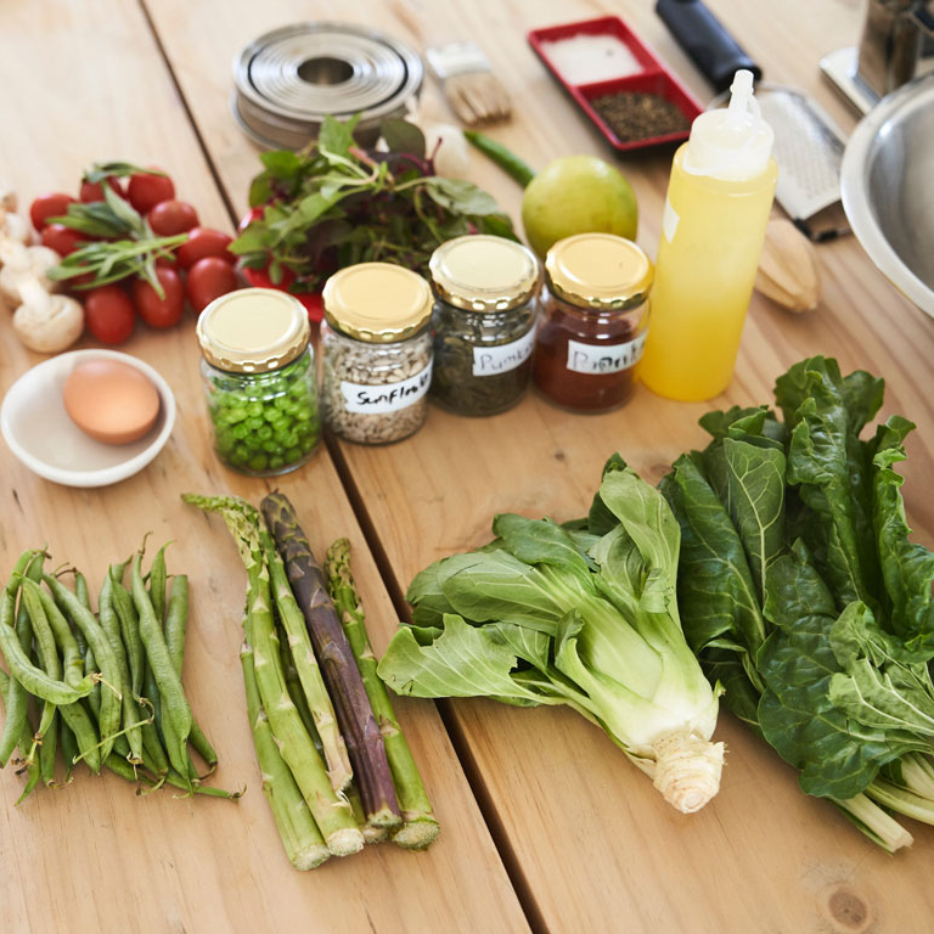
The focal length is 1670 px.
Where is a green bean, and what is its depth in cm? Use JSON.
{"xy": [164, 678], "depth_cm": 88.8}
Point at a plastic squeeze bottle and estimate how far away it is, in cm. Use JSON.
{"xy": [708, 249], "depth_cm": 96.3}
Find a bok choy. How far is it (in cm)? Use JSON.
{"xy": [574, 634], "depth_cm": 84.0}
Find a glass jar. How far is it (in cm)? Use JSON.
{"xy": [259, 381], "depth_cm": 94.9}
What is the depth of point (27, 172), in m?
1.259
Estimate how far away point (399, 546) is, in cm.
98.3
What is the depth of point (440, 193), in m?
1.044
